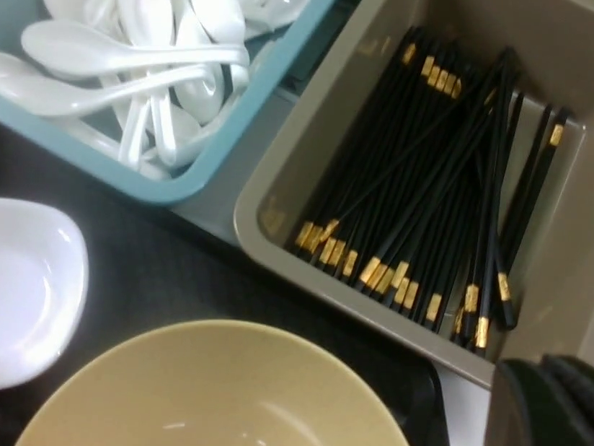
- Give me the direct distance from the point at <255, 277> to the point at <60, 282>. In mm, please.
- 128 mm
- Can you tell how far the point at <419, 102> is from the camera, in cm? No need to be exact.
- 51 cm
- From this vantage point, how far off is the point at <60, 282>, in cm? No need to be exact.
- 43 cm
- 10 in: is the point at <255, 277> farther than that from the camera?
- yes
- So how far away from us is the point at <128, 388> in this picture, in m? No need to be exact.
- 0.36 m
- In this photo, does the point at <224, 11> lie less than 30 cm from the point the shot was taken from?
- no
